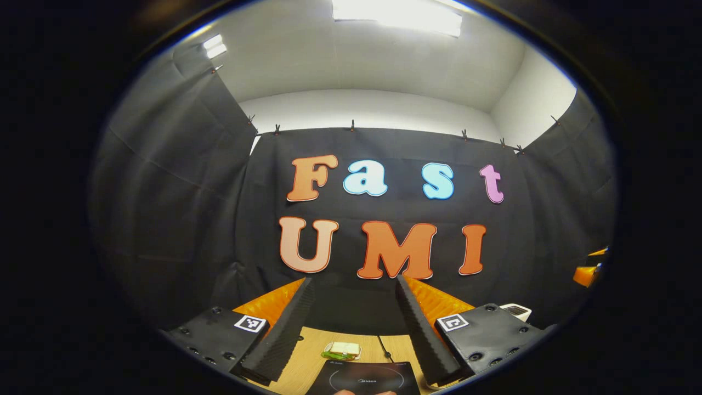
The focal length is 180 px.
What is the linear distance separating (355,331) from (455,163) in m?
1.193

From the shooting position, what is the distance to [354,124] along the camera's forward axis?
1180mm

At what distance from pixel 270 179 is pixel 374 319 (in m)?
1.103

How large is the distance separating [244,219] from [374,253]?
772mm

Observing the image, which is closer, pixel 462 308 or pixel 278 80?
pixel 462 308

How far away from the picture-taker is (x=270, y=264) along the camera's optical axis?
826mm

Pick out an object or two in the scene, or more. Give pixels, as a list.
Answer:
- dark induction cooktop [365, 378]
- thin black cord [386, 352]

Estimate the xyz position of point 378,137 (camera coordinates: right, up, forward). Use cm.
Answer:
(18.1, 46.4, 107.0)

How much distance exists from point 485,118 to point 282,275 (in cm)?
311.6

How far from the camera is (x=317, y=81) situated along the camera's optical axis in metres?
1.806

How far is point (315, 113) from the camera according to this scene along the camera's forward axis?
1894mm

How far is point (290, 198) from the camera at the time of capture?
3.173 feet

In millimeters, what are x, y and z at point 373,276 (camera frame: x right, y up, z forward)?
(105, -399, 735)

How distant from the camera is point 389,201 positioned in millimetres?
881

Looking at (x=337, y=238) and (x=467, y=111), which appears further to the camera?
(x=467, y=111)

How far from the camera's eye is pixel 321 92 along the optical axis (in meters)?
1.963

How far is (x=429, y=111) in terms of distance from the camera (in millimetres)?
1810
